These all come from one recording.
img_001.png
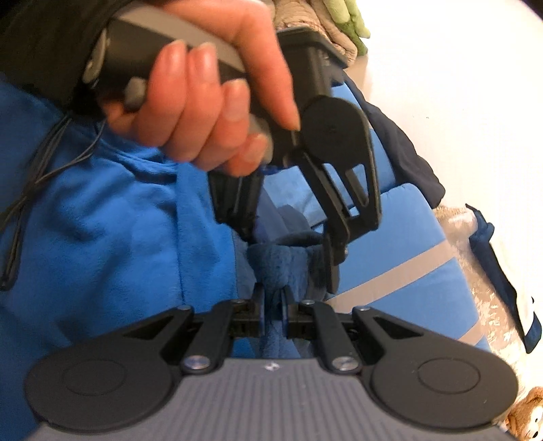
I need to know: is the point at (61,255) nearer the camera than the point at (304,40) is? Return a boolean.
False
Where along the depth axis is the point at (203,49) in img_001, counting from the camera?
Roughly 7.5 centimetres from the viewpoint.
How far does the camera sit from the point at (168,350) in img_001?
Around 6.2 centimetres.
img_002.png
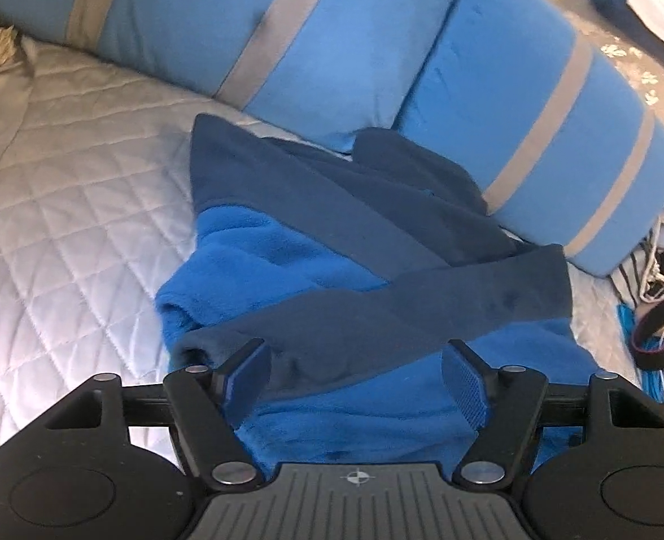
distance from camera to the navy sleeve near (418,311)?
Depth: 34.8 centimetres.
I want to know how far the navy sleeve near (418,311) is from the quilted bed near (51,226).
I get 30.0 centimetres.
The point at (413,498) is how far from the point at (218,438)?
It's about 3.7 centimetres.
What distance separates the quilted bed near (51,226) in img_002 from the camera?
Close to 25.5 centimetres.
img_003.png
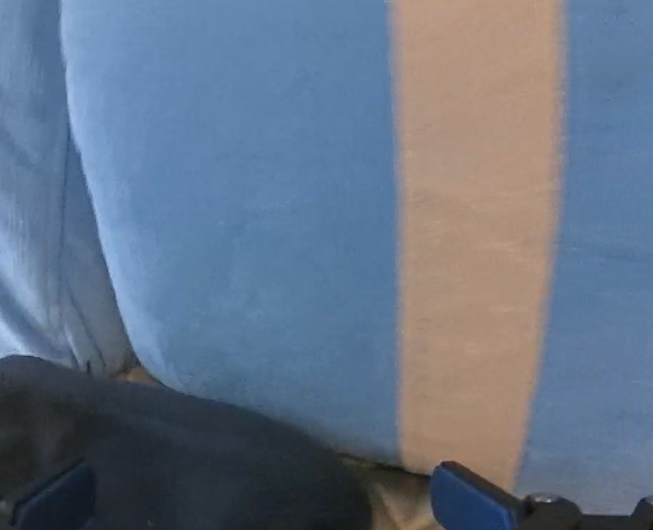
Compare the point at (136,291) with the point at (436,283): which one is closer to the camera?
I'd say the point at (436,283).
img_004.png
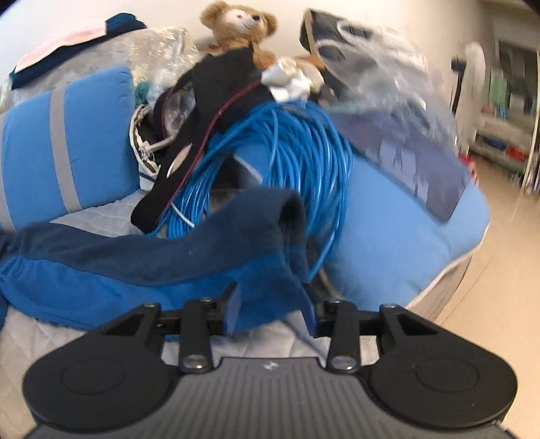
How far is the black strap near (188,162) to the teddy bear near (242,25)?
My estimate is 56.7 centimetres.
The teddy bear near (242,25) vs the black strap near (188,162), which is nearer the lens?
The black strap is in front.
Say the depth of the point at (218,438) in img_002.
It's about 7.2 centimetres away.
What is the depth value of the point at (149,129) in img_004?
Roughly 50.3 centimetres from the viewpoint.
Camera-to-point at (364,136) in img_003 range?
Roughly 14.8 centimetres from the viewpoint.
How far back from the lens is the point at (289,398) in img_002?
Approximately 23.3 centimetres.
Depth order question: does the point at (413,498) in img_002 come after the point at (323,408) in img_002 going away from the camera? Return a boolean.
False
